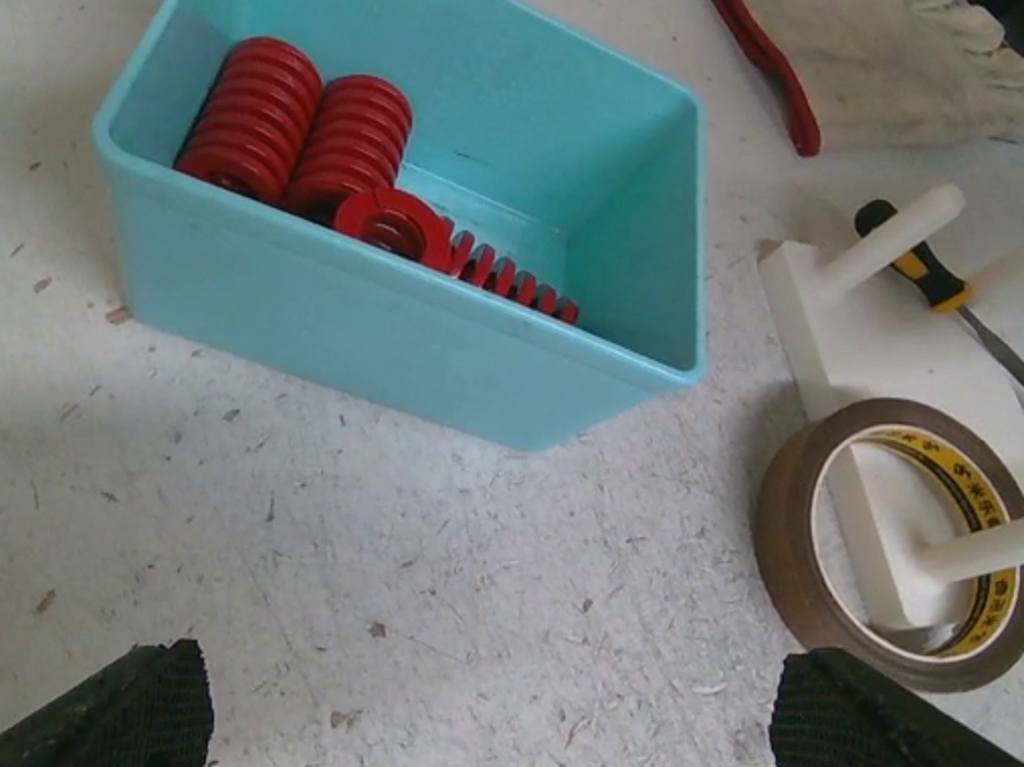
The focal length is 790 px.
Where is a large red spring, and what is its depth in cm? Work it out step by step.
Position in the image: (247, 136)
Edge pixels: (209, 97), (305, 134)
Size in pixels = √((305 - 209)² + (134 - 97)²) = 103 px
True size ≈ 2.7 cm
Depth = focal length × true size / size in pixels = 790 × 2.7 / 103 = 20.7 cm
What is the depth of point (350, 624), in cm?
20.3
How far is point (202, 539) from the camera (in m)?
0.196
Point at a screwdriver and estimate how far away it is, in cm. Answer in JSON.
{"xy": [948, 295], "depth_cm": 34.6}
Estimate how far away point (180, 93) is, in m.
0.195
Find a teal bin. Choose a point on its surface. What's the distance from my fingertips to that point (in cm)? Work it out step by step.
Where the fingertips would meet: at (501, 693), depth ≈ 9.5 cm
Teal bin: at (556, 146), depth ≈ 25.7 cm
Ahead = object depth - fingertip depth = 25.7 - 9.5 = 16.2 cm
Right of the fingertips ≈ 1.9 cm
Down from the fingertips ≈ -12.2 cm
Distance = √(ahead² + right² + down²) = √(16.2² + 1.9² + (-12.2)²) = 20.4 cm
